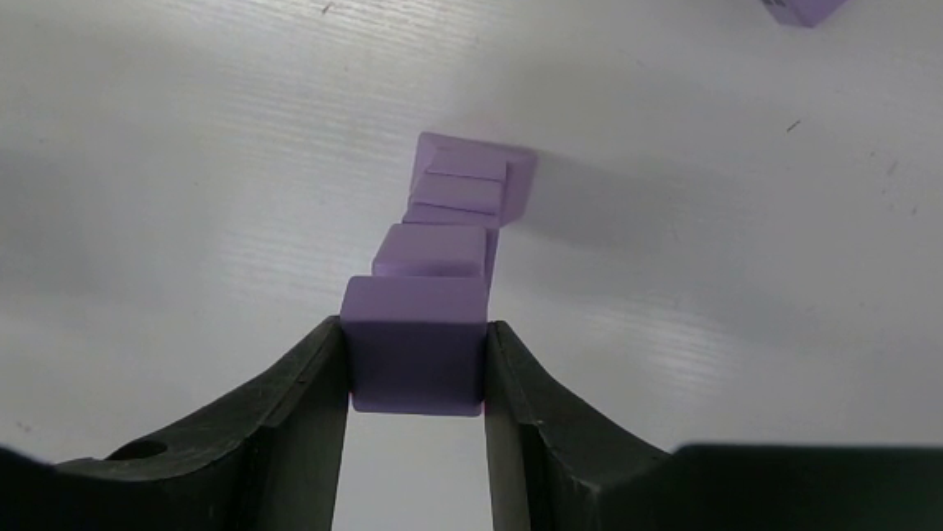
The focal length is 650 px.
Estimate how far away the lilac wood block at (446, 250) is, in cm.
16.6
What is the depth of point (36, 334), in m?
0.351
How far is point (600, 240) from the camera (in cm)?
29.8
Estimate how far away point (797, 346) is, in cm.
30.6
